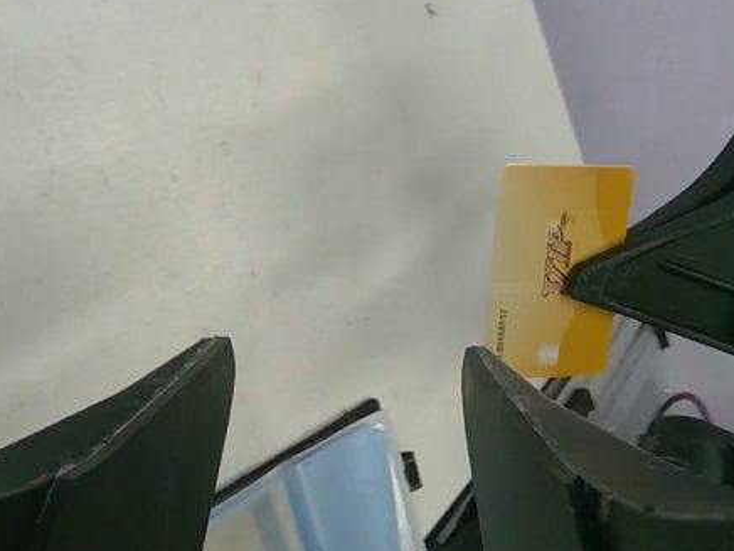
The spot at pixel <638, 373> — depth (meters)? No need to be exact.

That's 0.70 m.

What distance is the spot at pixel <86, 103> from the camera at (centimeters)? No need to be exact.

30 cm or so.

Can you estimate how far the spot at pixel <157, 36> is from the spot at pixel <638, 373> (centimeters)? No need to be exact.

Just about 59 cm.

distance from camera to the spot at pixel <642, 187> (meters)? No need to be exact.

The spot at pixel <642, 187> sits about 0.69 m away.

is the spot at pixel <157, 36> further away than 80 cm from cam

no

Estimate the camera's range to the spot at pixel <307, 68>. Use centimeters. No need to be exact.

Around 40 cm.

